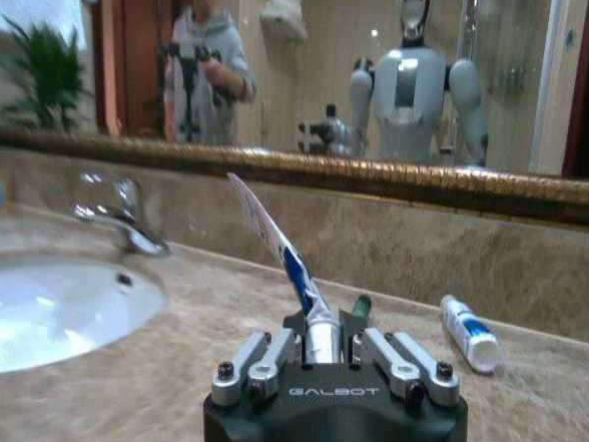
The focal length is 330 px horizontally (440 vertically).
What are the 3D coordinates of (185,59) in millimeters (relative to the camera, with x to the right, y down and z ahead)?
(-533, -594, 1612)

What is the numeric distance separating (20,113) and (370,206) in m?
1.288

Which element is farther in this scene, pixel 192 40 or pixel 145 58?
pixel 145 58

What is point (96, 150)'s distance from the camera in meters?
0.834

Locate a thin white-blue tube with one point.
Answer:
(281, 248)

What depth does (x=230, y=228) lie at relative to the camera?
0.694 metres

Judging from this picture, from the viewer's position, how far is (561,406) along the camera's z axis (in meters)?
0.340

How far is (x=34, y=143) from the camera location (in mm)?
940

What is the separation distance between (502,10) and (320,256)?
261.8 centimetres

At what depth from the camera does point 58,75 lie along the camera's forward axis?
1183 mm

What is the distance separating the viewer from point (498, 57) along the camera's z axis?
7.890 feet

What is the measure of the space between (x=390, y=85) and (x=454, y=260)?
0.917 metres

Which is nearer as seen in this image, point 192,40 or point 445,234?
point 445,234

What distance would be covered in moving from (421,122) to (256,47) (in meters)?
1.584

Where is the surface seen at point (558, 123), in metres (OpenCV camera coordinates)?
(1.297, -0.358, 1.536)

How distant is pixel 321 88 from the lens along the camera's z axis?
3.071 meters

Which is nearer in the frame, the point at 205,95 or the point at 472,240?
the point at 472,240

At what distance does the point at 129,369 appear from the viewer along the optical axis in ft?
1.208
